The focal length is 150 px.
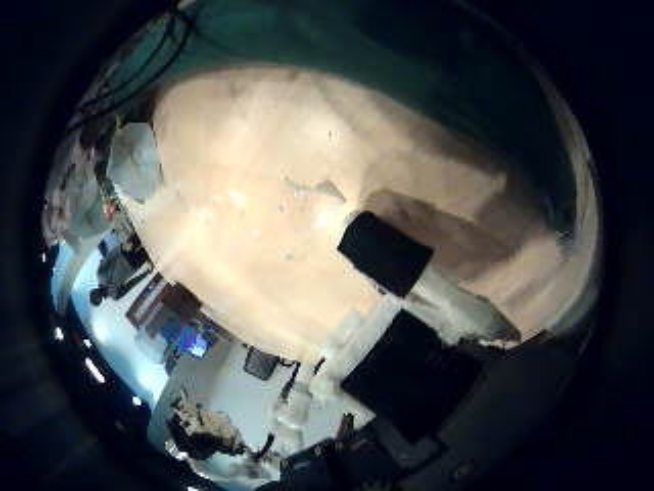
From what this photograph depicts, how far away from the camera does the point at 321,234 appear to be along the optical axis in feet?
0.24

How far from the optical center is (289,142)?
0.162ft

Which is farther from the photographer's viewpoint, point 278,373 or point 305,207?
point 278,373

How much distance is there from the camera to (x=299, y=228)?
0.07m

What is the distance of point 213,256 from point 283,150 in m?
0.13

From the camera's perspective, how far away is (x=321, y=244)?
0.08 m

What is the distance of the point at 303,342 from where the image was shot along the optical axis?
0.734 ft

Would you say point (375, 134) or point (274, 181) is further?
point (274, 181)

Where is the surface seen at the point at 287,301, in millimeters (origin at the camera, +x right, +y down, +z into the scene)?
(-31, 54, 132)

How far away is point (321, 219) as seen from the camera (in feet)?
0.22

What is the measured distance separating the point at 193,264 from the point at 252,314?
112mm

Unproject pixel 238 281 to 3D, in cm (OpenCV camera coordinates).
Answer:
(-8.5, 4.0, 14.2)

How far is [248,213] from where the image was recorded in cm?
7.8

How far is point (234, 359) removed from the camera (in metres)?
2.23

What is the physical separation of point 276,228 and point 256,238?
0.066 feet

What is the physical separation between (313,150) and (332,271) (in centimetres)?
6.2

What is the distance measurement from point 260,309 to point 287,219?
155mm

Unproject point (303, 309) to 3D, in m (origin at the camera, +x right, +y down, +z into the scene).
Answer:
(-0.017, 0.063, 0.133)

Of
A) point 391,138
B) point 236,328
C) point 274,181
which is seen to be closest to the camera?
point 391,138

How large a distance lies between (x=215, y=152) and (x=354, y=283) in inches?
4.02

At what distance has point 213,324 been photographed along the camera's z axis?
3.773 ft

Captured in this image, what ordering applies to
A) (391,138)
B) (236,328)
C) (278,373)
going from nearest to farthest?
(391,138)
(236,328)
(278,373)
